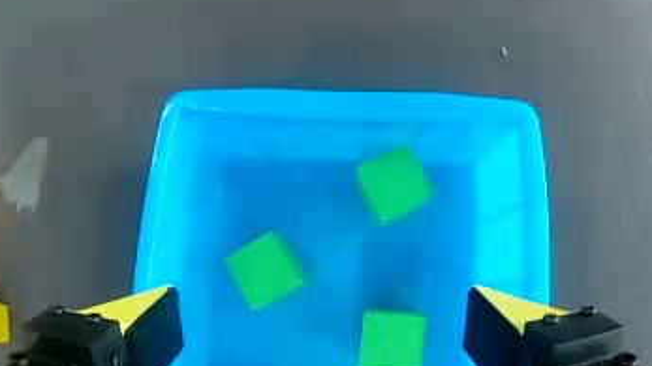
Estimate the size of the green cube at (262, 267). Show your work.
Real size ≈ 3.1 cm
Edges: (249, 245), (281, 298)
Size in pixels = √((281 - 249)² + (298 - 245)²) = 62 px
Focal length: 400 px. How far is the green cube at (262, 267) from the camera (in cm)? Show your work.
Depth = focal length × real size / size in pixels = 400 × 3.1 / 62 = 20.0 cm
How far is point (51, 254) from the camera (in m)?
0.225
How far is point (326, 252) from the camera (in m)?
0.215
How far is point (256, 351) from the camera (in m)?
0.201
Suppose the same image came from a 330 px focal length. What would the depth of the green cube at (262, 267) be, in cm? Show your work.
Depth = focal length × real size / size in pixels = 330 × 3.1 / 62 = 16.5 cm
